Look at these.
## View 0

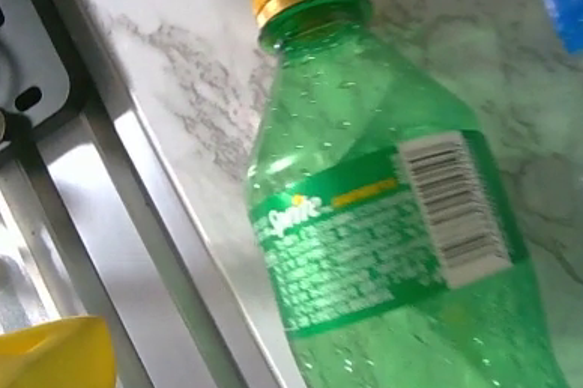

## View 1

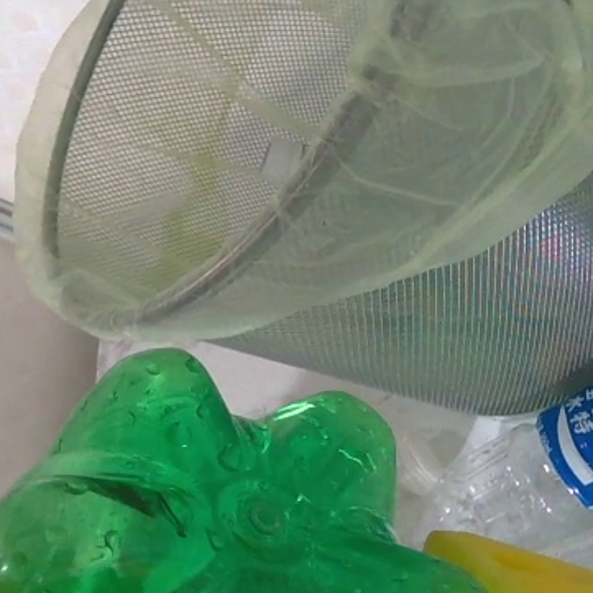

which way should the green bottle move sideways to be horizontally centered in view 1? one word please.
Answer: Right
